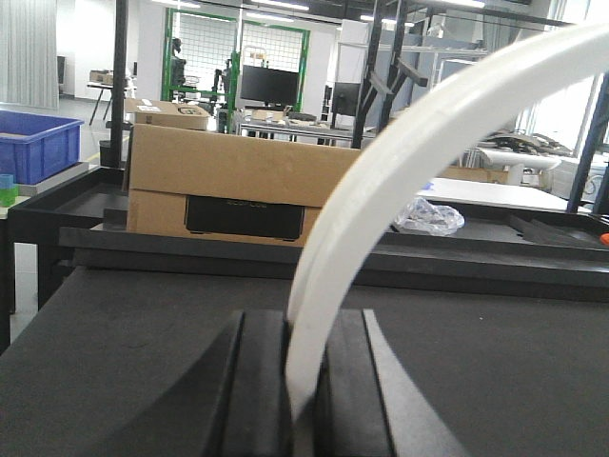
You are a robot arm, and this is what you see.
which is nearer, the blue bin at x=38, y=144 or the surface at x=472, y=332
the surface at x=472, y=332
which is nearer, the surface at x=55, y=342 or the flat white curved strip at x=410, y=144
the flat white curved strip at x=410, y=144
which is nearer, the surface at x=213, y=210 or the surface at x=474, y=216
the surface at x=213, y=210
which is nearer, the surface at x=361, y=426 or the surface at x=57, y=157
the surface at x=361, y=426
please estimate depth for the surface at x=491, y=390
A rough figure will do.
72 centimetres
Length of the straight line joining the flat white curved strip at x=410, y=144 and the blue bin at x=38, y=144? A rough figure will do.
166 centimetres
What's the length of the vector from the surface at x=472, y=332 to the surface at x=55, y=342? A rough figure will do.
71 centimetres
